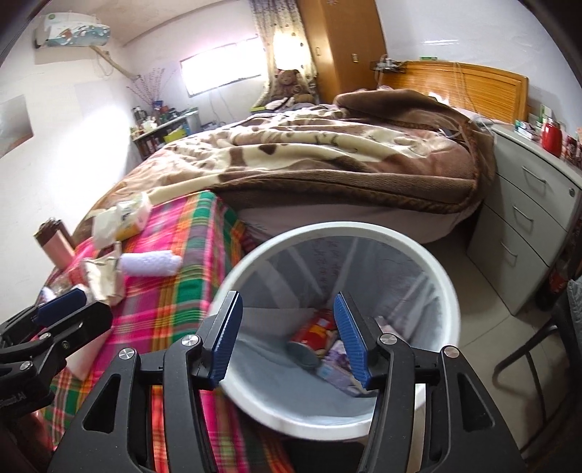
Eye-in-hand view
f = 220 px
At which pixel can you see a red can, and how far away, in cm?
[317, 328], 28.4 cm
